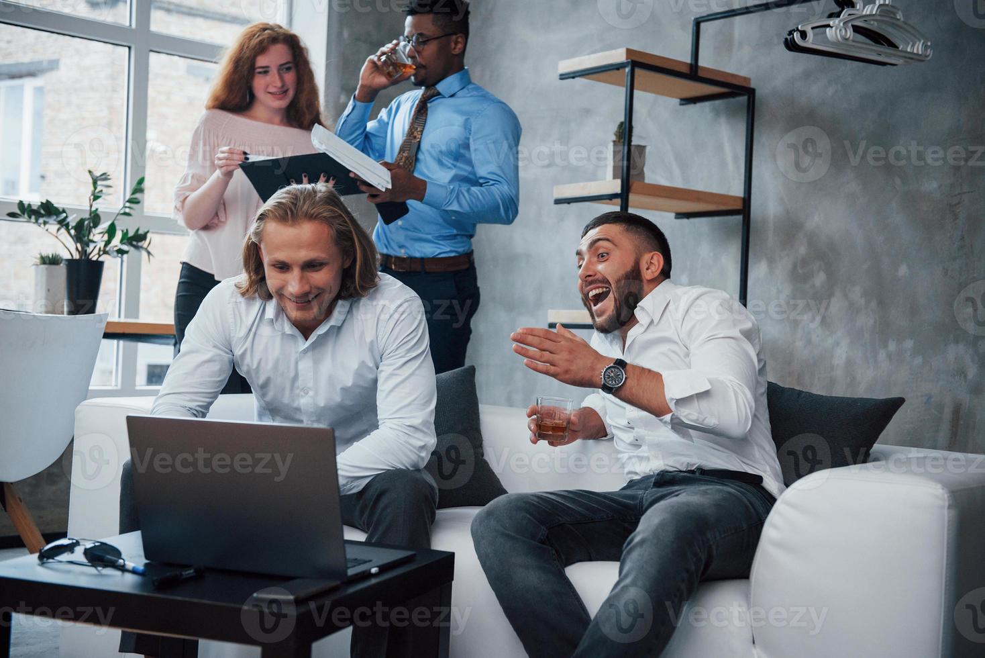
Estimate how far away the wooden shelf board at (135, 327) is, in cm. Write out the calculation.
Endpoints: (105, 327), (174, 328)
Real size ≈ 23.1 cm
Size in pixels = √((174 − 105)² + (328 − 327)²) = 69 px
Focal length ≈ 960 px
Distance = focal length × real size ÷ size in pixels = 960 × 23.1 ÷ 69 = 321.4 cm
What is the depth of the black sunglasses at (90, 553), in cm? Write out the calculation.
Endpoints: (38, 552), (123, 559)
Real size ≈ 12.3 cm
Size in pixels = √((123 − 38)² + (559 − 552)²) = 85 px
Distance = focal length × real size ÷ size in pixels = 960 × 12.3 ÷ 85 = 138.9 cm
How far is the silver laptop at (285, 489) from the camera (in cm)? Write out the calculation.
Endpoints: (140, 534), (410, 553)
Real size ≈ 36.5 cm
Size in pixels = √((410 − 140)² + (553 − 534)²) = 271 px
Distance = focal length × real size ÷ size in pixels = 960 × 36.5 ÷ 271 = 129.3 cm
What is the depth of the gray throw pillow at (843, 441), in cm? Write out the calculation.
Endpoints: (767, 402), (904, 402)
Real size ≈ 28.8 cm
Size in pixels = 904 − 767 = 137 px
Distance = focal length × real size ÷ size in pixels = 960 × 28.8 ÷ 137 = 201.8 cm
